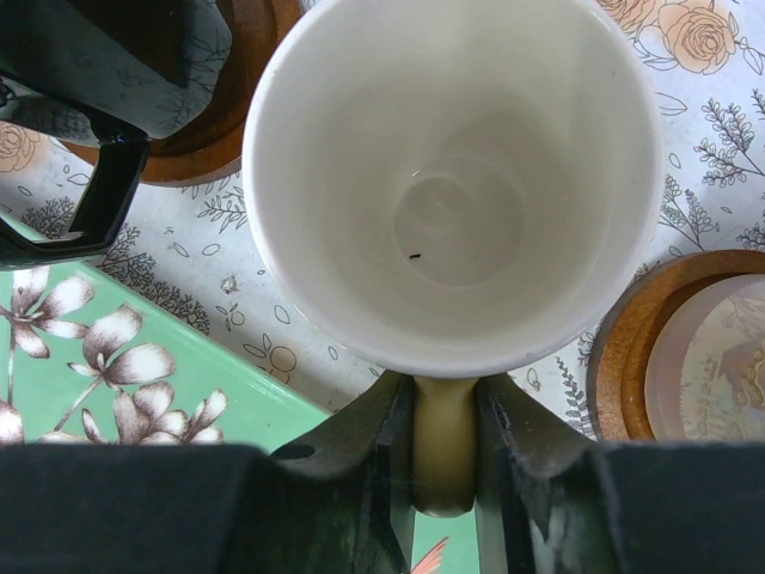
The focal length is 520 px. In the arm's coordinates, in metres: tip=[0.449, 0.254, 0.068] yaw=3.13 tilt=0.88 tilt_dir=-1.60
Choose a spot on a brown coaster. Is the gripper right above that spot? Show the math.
Brown coaster: pixel (673, 281)
Where the gripper would land: (445, 356)
Offset right in the picture ≈ 0.088 m
Offset up in the picture ≈ 0.023 m
Picture right, in the arm's axes = (cos(yaw), sin(yaw)) = (cos(3.13), sin(3.13)) = (-1.000, 0.012)
Picture up, in the arm's axes = (-sin(yaw), cos(yaw)) = (-0.012, -1.000)
Move = offset right * picture right + offset up * picture up = 0.088 * (-1.000, 0.012) + 0.023 * (-0.012, -1.000) = (-0.088, -0.022) m
New position = tip + move = (0.449, 0.254) + (-0.088, -0.022) = (0.361, 0.232) m
Length of the move = sqrt((-0.088)^2 + (-0.022)^2) = 0.091 m
Lined up (within 0.02 m)? 0.091 >= 0.02, so no
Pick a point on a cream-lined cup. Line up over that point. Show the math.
Cream-lined cup: pixel (452, 142)
Where the gripper would land: (445, 356)
Offset right in the picture ≈ 0.002 m
Offset up in the picture ≈ 0.061 m
Picture right, in the arm's axes = (cos(yaw), sin(yaw)) = (cos(3.13), sin(3.13)) = (-1.000, 0.012)
Picture up, in the arm's axes = (-sin(yaw), cos(yaw)) = (-0.012, -1.000)
Move = offset right * picture right + offset up * picture up = 0.002 * (-1.000, 0.012) + 0.061 * (-0.012, -1.000) = (-0.003, -0.061) m
New position = tip + move = (0.449, 0.254) + (-0.003, -0.061) = (0.446, 0.193) m
Length of the move = sqrt((-0.003)^2 + (-0.061)^2) = 0.061 m
Already lined up (within 0.02 m)? 0.061 >= 0.02, so no
